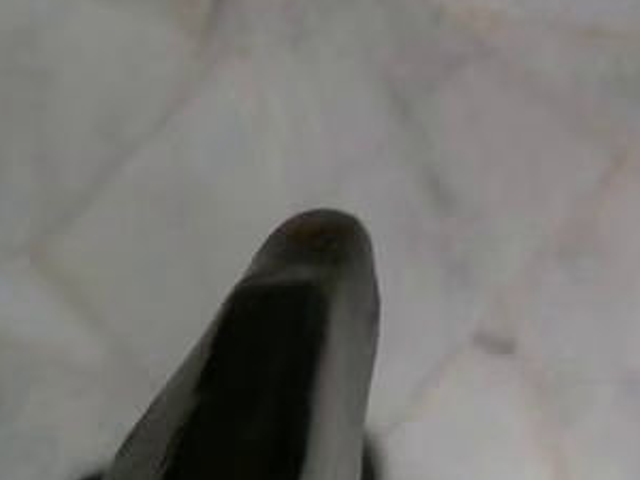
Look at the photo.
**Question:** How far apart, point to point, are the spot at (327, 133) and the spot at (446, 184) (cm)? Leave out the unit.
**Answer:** 10.8

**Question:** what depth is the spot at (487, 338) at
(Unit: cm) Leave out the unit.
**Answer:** 66.3

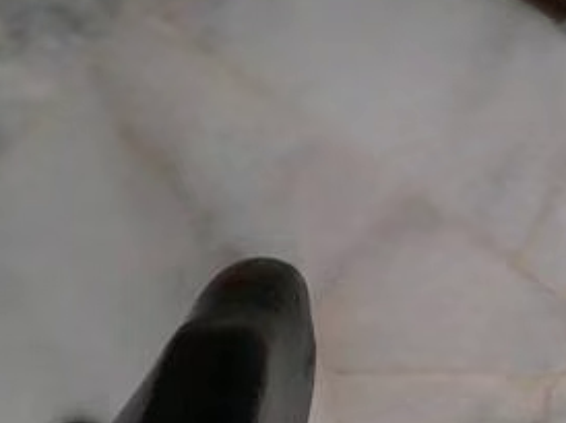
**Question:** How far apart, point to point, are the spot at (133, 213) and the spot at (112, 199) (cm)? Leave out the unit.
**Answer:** 2.2

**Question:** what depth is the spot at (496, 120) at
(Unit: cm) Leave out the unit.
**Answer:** 67.3

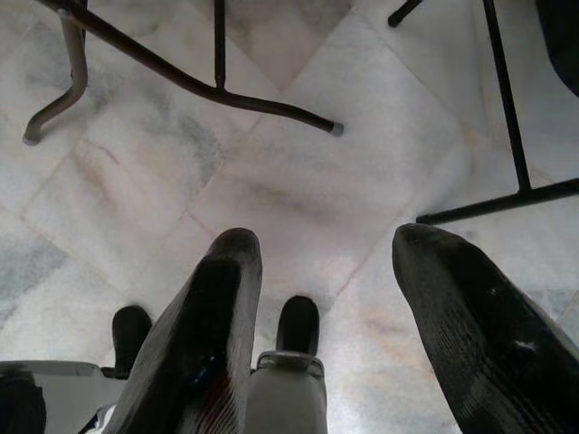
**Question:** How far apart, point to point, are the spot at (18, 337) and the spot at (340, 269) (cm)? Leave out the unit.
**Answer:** 59.6

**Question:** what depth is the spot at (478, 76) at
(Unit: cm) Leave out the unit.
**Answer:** 69.4

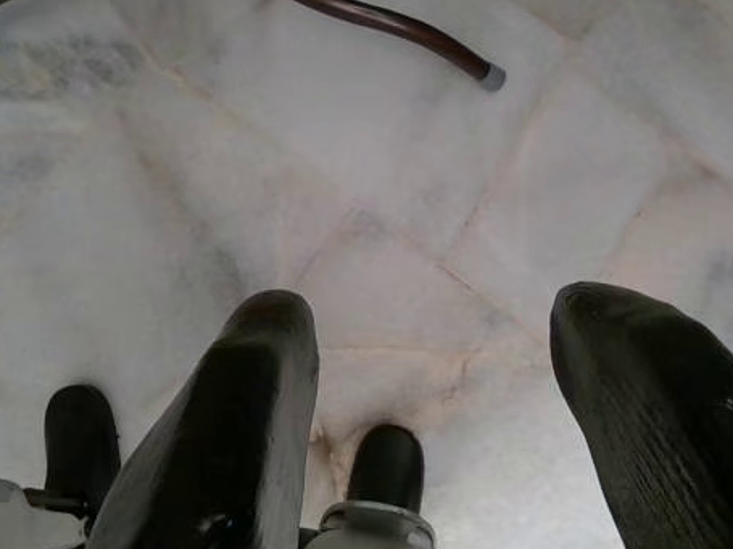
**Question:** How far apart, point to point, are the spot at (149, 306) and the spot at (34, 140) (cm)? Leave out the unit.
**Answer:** 23.4

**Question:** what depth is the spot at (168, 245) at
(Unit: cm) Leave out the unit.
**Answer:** 69.1

